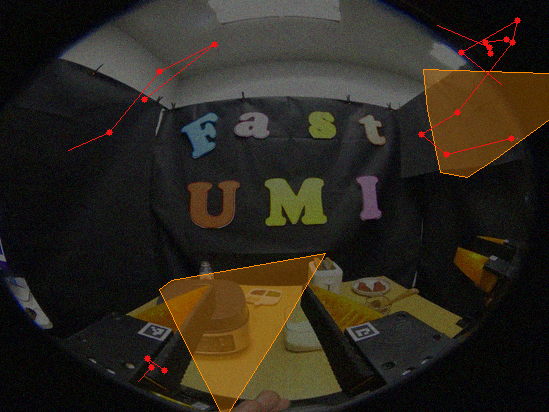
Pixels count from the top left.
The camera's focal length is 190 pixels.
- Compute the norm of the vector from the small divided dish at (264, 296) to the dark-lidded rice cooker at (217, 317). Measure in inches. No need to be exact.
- Roughly 19 inches.
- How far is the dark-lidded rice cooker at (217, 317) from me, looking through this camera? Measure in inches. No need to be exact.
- Around 11 inches.
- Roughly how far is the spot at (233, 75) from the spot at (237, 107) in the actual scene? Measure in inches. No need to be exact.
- Just about 41 inches.
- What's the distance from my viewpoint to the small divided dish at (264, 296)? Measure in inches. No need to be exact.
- The camera is 28 inches from the small divided dish at (264, 296).
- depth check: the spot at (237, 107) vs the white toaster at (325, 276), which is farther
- The farther one is the spot at (237, 107).
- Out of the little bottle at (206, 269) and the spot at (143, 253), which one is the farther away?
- It's the spot at (143, 253).
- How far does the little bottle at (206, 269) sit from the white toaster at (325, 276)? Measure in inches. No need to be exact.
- 19 inches
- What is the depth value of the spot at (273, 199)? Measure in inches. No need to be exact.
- That's 41 inches.
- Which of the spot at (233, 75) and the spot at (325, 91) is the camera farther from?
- The spot at (233, 75) is the farther one.
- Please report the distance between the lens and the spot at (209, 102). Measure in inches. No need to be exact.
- It's 44 inches away.
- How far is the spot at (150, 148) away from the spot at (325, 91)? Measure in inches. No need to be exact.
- They're about 56 inches apart.
